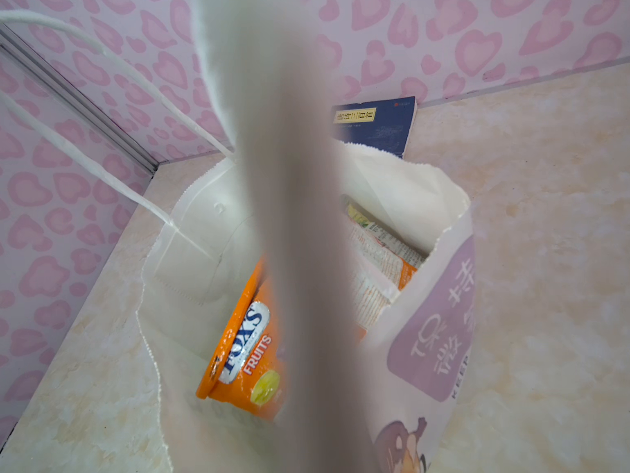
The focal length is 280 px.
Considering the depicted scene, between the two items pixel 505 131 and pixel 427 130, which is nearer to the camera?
pixel 505 131

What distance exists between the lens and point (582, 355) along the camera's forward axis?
26.2cm

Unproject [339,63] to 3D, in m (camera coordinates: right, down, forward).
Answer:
(0.049, -0.315, 0.539)

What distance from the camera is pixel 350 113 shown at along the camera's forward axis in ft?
1.910

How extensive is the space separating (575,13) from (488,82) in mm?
135

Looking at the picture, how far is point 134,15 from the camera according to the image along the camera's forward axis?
557 millimetres

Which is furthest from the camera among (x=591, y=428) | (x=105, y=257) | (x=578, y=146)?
(x=105, y=257)

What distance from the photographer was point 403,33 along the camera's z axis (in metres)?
0.471

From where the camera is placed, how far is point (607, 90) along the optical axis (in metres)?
0.388

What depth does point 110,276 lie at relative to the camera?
0.677 meters

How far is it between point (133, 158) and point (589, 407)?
1074 millimetres

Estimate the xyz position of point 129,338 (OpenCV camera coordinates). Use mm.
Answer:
(-351, 182, 552)

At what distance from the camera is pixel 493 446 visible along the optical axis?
0.853 ft

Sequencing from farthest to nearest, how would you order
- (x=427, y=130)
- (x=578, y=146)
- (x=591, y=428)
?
(x=427, y=130) → (x=578, y=146) → (x=591, y=428)

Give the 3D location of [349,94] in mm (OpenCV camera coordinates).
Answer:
(75, -281, 582)

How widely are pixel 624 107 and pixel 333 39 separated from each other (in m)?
0.466

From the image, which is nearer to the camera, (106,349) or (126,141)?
(106,349)

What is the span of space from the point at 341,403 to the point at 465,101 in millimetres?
566

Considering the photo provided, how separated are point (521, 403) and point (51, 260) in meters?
0.940

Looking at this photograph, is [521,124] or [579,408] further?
[521,124]

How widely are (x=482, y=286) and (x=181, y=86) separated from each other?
2.362 ft

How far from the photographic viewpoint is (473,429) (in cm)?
27.2

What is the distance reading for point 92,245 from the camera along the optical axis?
77.1 cm
